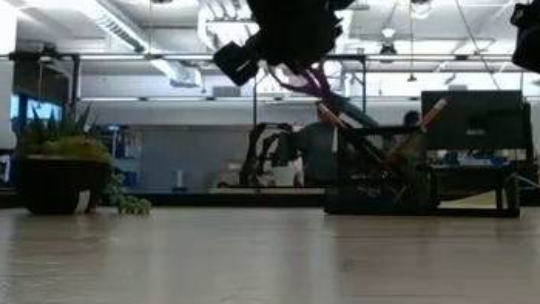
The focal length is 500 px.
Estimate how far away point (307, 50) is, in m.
0.535
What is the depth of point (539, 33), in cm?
27.2
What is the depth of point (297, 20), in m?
0.545
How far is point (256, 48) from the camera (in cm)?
59.2
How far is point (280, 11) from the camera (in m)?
0.546
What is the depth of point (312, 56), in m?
0.547
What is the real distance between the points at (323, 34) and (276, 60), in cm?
8.2
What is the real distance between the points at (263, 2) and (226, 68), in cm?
8.9
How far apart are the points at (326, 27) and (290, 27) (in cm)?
3.8
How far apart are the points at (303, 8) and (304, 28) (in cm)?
2.4
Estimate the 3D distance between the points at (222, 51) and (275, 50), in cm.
6.1
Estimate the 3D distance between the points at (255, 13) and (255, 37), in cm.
3.8
